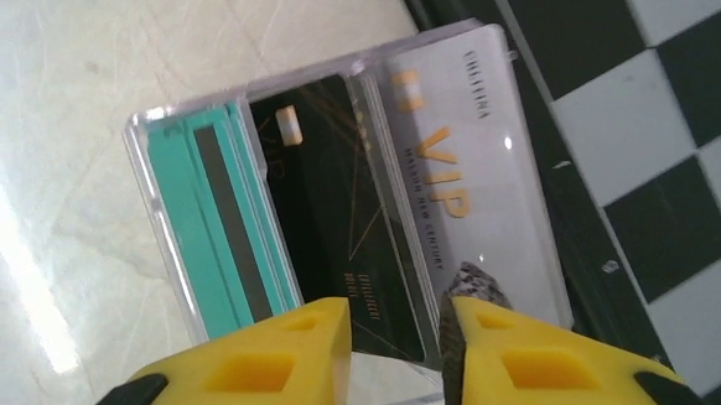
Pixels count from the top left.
fingertip-to-teal card @ 211,213 distance: 7.7 centimetres
camera-to-black card @ 327,200 distance: 14.4 centimetres
forward reach from the jaw tips to the white card @ 465,151: 5.2 centimetres
horizontal and vertical gripper correction for the white card @ 465,151: 1.9 centimetres to the right, 1.0 centimetres up
the black card @ 327,200 left-right relation to gripper: left
